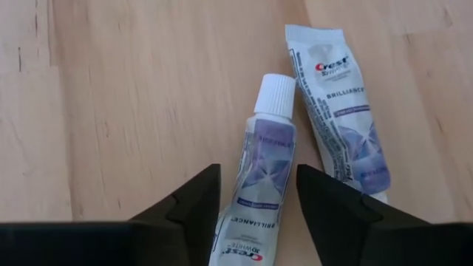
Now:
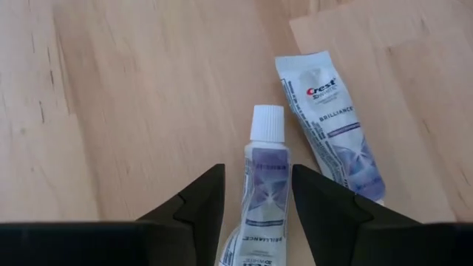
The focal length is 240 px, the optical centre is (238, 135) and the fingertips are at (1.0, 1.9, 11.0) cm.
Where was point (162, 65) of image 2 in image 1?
[162, 25]
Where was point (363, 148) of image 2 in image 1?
[372, 133]
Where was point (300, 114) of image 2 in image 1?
[305, 90]
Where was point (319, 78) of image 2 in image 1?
[330, 55]
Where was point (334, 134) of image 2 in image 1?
[341, 114]
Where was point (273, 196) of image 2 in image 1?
[272, 176]
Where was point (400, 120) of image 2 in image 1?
[411, 112]
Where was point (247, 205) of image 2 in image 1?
[241, 183]
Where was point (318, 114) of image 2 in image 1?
[325, 91]
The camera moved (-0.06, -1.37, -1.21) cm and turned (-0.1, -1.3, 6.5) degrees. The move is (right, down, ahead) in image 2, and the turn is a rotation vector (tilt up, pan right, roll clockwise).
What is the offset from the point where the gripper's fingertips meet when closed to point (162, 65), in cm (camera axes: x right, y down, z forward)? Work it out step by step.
In image 1: (162, 25)
Lens distortion: small
Without the rotation = (162, 25) rotated by (0.1, 1.3, -6.5) degrees = (156, 34)
Shift in y = 34 - 65 = -31 px
Pixels from centre = 34 - 135 = -101 px
Depth = (focal length × move down - pixels from centre × move ahead) / shift = (240 × (-1.37) - (-101) × (-1.21)) / (-31) = (-328.8 - 122.21) / (-31) = -451.01 / (-31) = 14.5 cm
Right of the camera = (x - centre x) × depth / focal length = (162 - 238) × 14.5 / 240 = -4.6 cm
Down from the camera = (y - centre y) × depth / focal length = (65 - 135) × 14.5 / 240 = -4.2 cm
From the fingertips = (right, down, depth) - fingertips = (-4.6, -4.2, 14.5) - (1.0, 1.9, 11.0) = (-5.6, -6.1, 3.5) cm
Between the fingers? no
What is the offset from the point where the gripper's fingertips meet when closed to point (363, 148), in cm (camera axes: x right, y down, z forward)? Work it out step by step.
In image 1: (372, 133)
Lens distortion: small
Without the rotation = (372, 133) rotated by (0.1, 1.3, -6.5) degrees = (378, 117)
Shift in y = 117 - 148 = -31 px
Pixels from centre = 117 - 135 = -18 px
Depth = (focal length × move down - pixels from centre × move ahead) / shift = (240 × (-1.37) - (-18) × (-1.21)) / (-31) = (-328.8 - 21.78) / (-31) = -350.58 / (-31) = 11.3 cm
Right of the camera = (x - centre x) × depth / focal length = (363 - 238) × 11.3 / 240 = 5.9 cm
Down from the camera = (y - centre y) × depth / focal length = (148 - 135) × 11.3 / 240 = 0.6 cm
From the fingertips = (right, down, depth) - fingertips = (5.9, 0.6, 11.3) - (1.0, 1.9, 11.0) = (4.9, -1.3, 0.3) cm
Between the fingers? maybe
